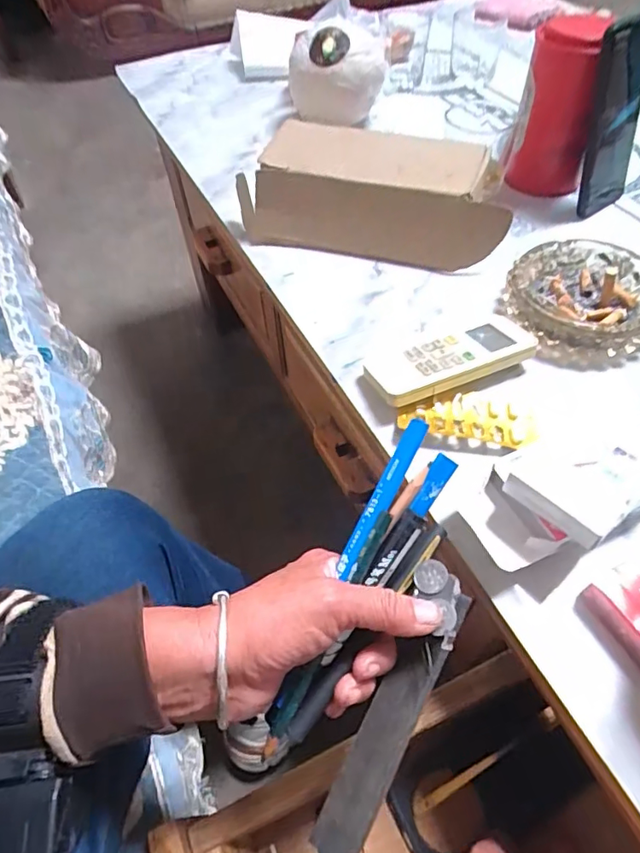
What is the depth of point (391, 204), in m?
0.48
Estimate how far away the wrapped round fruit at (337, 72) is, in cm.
72.2
